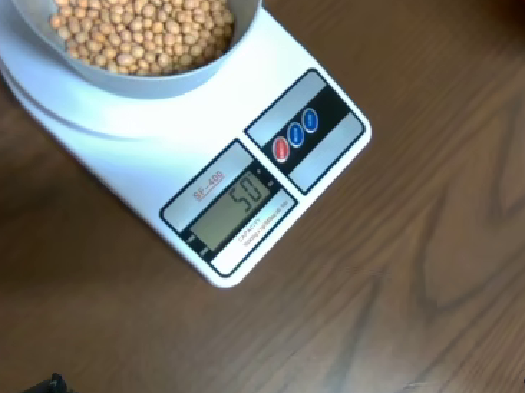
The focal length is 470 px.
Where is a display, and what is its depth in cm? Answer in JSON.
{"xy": [244, 197], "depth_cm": 28.3}
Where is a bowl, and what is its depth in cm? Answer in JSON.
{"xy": [161, 83], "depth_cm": 21.9}
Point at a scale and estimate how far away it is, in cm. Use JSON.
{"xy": [221, 157], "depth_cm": 27.9}
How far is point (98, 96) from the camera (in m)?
0.248
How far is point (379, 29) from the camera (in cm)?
35.1
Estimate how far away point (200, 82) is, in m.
0.244
